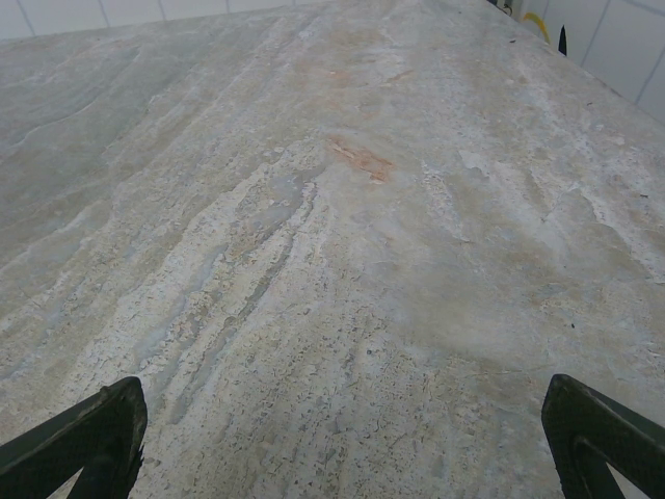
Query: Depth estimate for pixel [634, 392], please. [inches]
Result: Approximately 5.2 in
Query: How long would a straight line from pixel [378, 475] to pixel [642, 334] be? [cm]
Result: Approximately 10.9 cm
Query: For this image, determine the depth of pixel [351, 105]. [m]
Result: Approximately 0.275 m
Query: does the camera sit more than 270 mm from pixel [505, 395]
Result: No
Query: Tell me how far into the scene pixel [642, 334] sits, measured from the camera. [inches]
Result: Approximately 5.8 in
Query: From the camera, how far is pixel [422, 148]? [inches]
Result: Approximately 9.3 in
